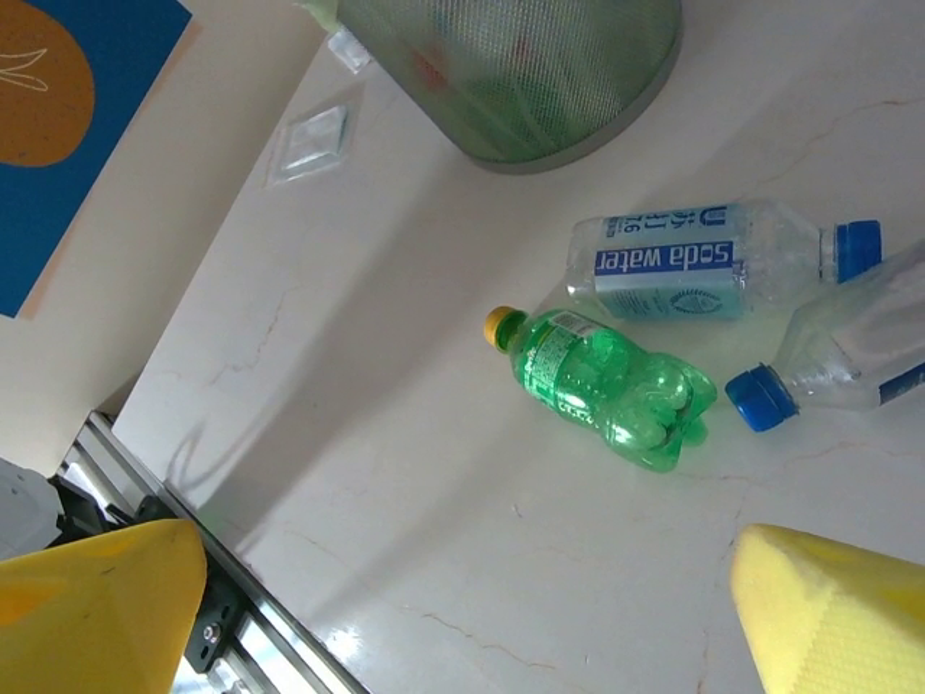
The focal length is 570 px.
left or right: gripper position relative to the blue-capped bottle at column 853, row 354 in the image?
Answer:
Left
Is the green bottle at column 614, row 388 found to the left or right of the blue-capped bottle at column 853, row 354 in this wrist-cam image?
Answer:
Left
